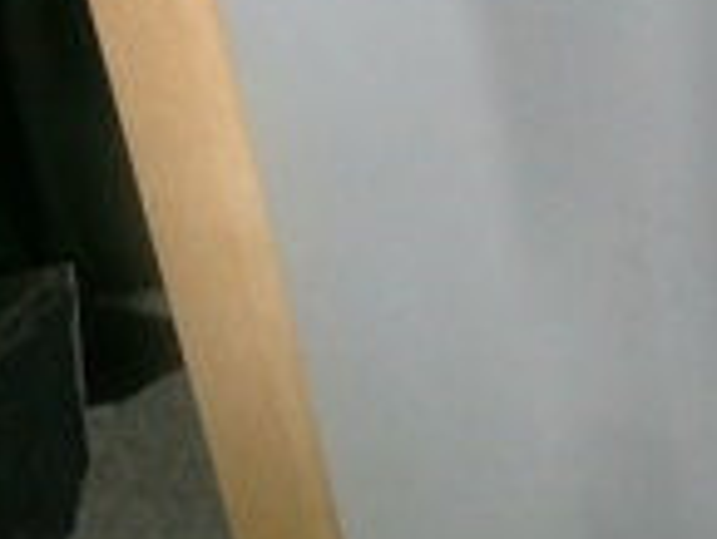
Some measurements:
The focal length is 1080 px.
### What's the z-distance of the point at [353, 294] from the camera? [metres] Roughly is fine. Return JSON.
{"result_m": 0.20}

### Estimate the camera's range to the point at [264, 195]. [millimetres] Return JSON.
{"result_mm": 196}

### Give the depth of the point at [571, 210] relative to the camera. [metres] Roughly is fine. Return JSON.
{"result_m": 0.18}

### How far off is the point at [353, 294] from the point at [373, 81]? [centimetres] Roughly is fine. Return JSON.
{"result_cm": 4}

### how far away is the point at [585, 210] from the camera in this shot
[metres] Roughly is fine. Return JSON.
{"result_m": 0.18}

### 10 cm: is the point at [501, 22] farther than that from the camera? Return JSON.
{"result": true}

